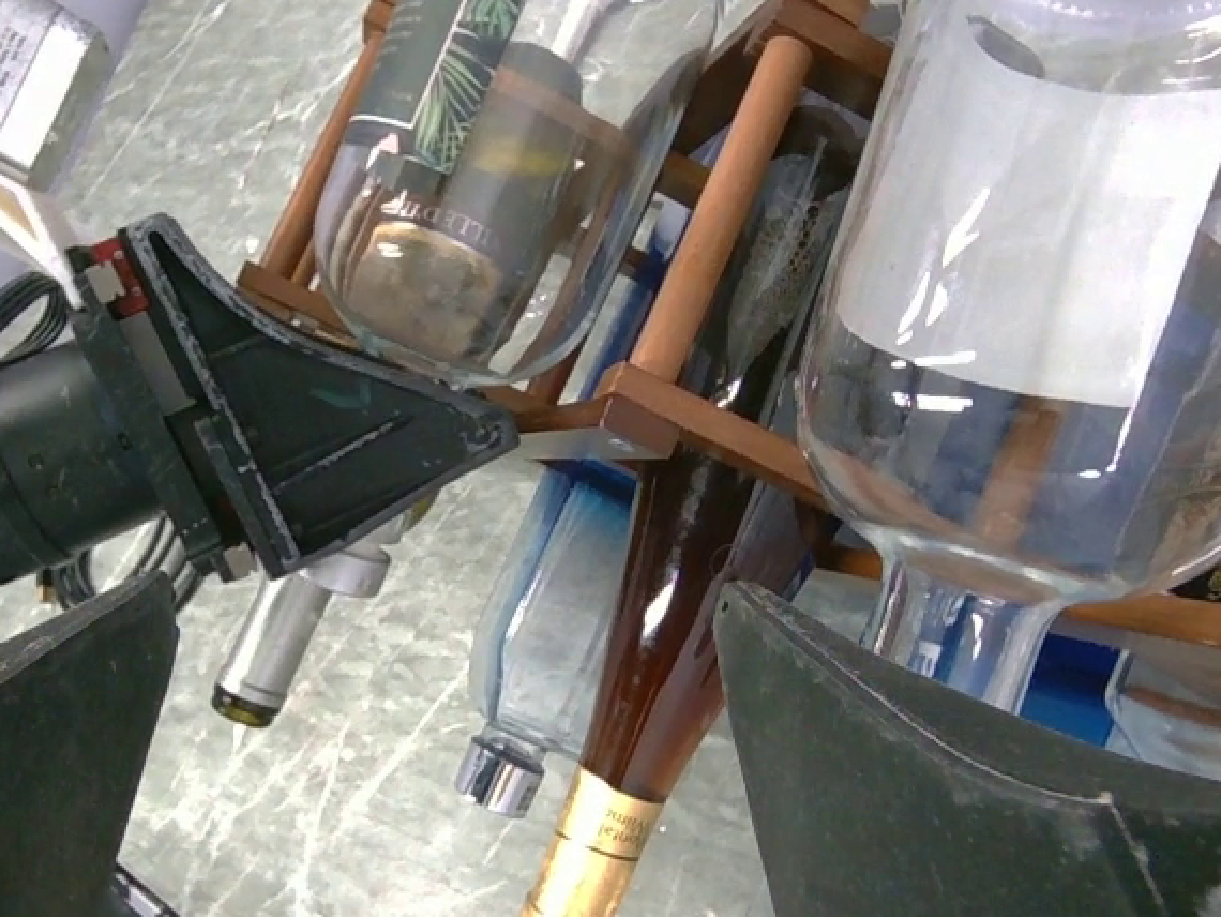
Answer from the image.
If the robot picked up the silver cap at (502, 772), it would carry it to the dark bottle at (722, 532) by moving it to the right in the frame.
The side of the image the silver cap at (502, 772) must move toward to reach the brown wooden wine rack at (797, 46) is the right.
Pushing the silver cap at (502, 772) to the brown wooden wine rack at (797, 46) moves it, in depth from the camera, closer
The dark bottle is the target; the vertical direction the silver cap at (502, 772) needs to travel in the image is up.
For the brown wooden wine rack at (797, 46) versus the dark bottle in the camera frame, the vertical direction is up.
